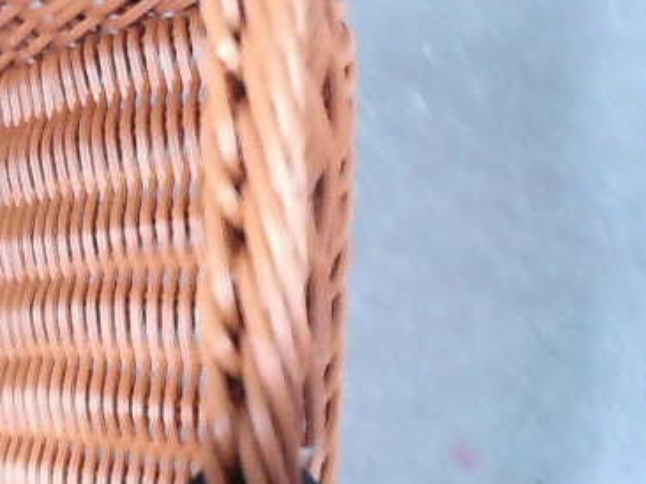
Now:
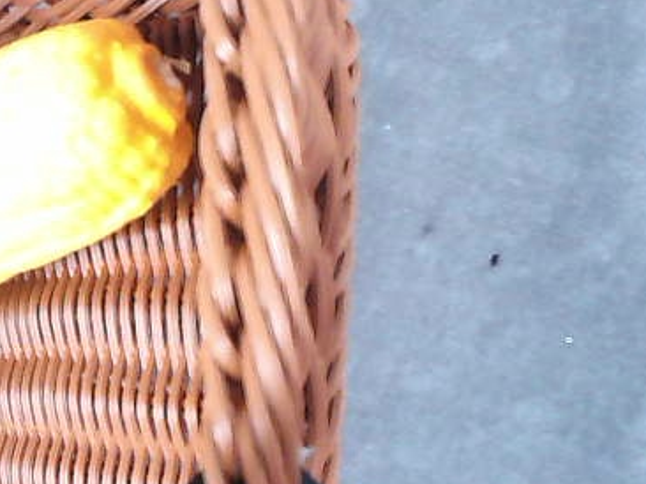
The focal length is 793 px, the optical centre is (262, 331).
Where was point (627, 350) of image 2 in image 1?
hidden
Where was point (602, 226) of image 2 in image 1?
hidden
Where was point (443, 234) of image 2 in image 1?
hidden
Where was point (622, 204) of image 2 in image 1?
hidden
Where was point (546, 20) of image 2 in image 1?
hidden
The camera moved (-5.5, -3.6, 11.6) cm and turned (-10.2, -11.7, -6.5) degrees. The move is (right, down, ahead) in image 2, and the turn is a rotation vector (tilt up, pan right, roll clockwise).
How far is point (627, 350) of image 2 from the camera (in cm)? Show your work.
Match in image 1: hidden, so can't triangulate
Estimated depth ≈ 25.5 cm
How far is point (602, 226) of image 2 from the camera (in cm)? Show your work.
Match in image 1: hidden, so can't triangulate
Estimated depth ≈ 25.8 cm
